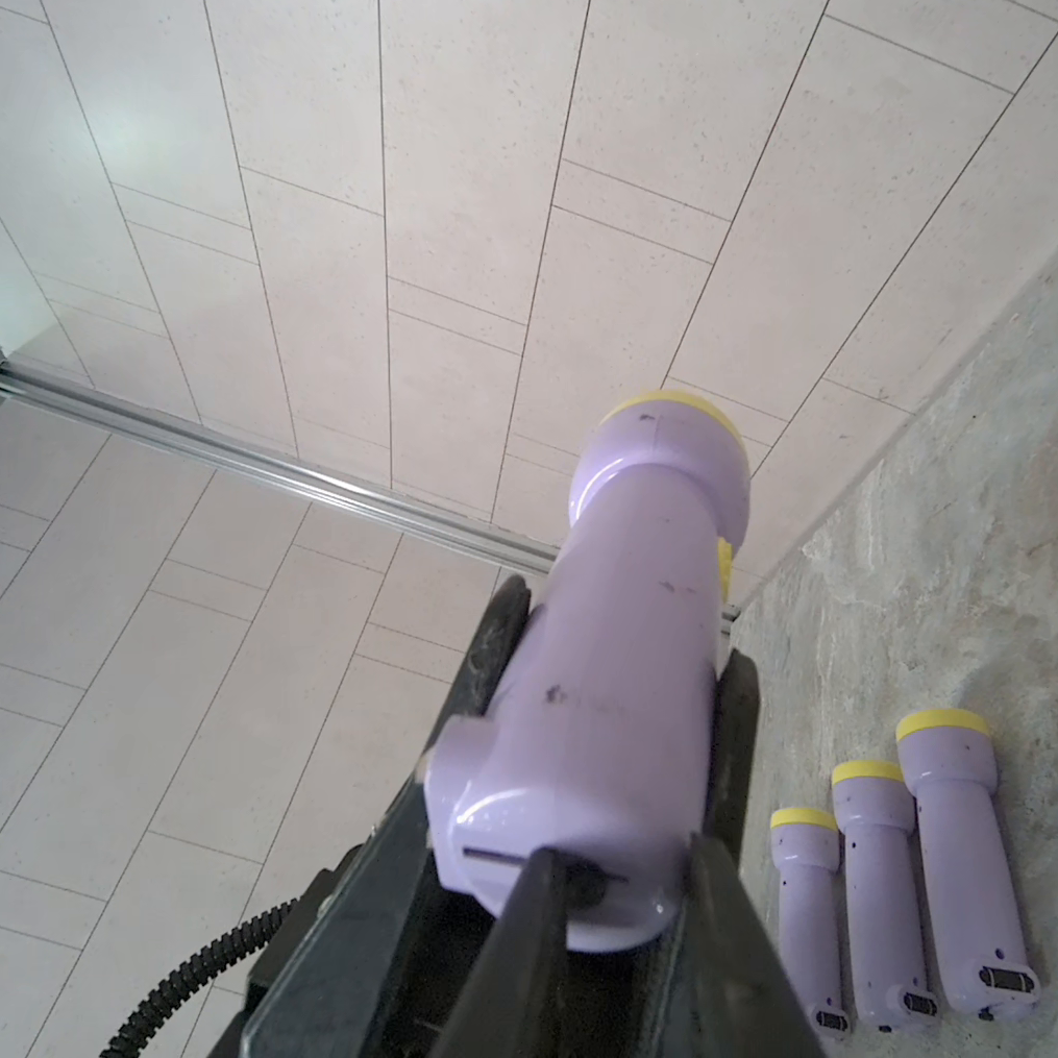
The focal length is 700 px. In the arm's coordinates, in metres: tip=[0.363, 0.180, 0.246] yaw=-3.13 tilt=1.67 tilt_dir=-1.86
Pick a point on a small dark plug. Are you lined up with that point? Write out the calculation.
Small dark plug: pixel (587, 887)
Going straight down, the gripper lands at: (621, 871)
Gap right in the picture ≈ -0.006 m
Gap up in the picture ≈ 0.004 m
Picture right, in the arm's axes = (cos(yaw), sin(yaw)) = (cos(-3.13), sin(-3.13)) = (-1.000, -0.012)
Picture up, in the arm's axes = (-sin(yaw), cos(yaw)) = (0.012, -1.000)
Move = gap right × picture right + gap up × picture up = -0.006 × (-1.000, -0.012) + 0.004 × (0.012, -1.000) = (0.006, -0.004) m
Goal = tip + move = (0.363, 0.180) + (0.006, -0.004) = (0.369, 0.176) m
Distance to move = √(0.006² + (-0.004)²) = 0.007 m
Lined up (within 0.02 m)? 0.007 < 0.02, so yes
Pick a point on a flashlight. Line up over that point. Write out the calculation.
Flashlight: pixel (623, 653)
Going straight down, the gripper lands at: (621, 871)
Gap right in the picture ≈ 0.019 m
Gap up in the picture ≈ 0.024 m
Picture right, in the arm's axes = (cos(yaw), sin(yaw)) = (cos(-3.13), sin(-3.13)) = (-1.000, -0.012)
Picture up, in the arm's axes = (-sin(yaw), cos(yaw)) = (0.012, -1.000)
Move = gap right × picture right + gap up × picture up = 0.019 × (-1.000, -0.012) + 0.024 × (0.012, -1.000) = (-0.019, -0.024) m
Goal = tip + move = (0.363, 0.180) + (-0.019, -0.024) = (0.344, 0.156) m
Distance to move = √((-0.019)² + (-0.024)²) = 0.031 m
Lined up before moving (within 0.02 m)? 0.031 ≥ 0.02, so no
